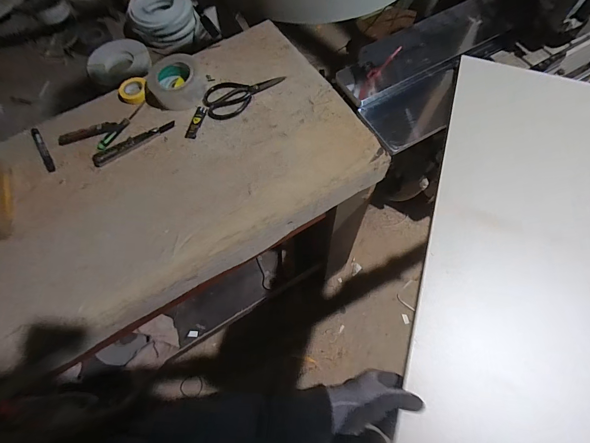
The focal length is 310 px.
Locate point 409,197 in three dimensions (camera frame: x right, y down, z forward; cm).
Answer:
(56.5, -11.8, 152.7)

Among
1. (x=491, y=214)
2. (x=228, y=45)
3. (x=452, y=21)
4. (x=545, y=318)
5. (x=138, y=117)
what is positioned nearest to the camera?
(x=545, y=318)

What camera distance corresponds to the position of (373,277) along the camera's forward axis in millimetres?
1502

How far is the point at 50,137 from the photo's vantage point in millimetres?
671

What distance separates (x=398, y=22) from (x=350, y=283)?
1.069m

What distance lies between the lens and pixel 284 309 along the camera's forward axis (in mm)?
1509

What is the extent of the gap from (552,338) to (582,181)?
1.005 feet

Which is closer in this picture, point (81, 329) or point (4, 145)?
point (81, 329)

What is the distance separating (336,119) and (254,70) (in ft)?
0.799

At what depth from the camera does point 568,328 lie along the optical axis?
19.76 inches

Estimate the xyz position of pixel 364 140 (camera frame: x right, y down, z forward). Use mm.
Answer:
(145, -171, 650)

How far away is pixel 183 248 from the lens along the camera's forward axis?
575 millimetres

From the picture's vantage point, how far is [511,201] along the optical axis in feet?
1.923

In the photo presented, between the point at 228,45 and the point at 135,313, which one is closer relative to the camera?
the point at 135,313

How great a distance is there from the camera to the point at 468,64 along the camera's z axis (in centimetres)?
68.4

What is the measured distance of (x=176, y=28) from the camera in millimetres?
1970

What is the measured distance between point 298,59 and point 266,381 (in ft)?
4.422

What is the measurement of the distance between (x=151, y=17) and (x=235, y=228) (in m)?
1.927

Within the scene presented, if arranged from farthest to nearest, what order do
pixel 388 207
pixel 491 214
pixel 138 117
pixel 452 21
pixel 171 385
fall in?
pixel 388 207
pixel 171 385
pixel 452 21
pixel 138 117
pixel 491 214

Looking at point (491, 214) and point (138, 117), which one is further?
point (138, 117)

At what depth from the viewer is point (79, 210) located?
605 millimetres

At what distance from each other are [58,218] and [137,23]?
1764mm

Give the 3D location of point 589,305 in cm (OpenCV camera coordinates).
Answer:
(48.2, 13.8, 50.6)
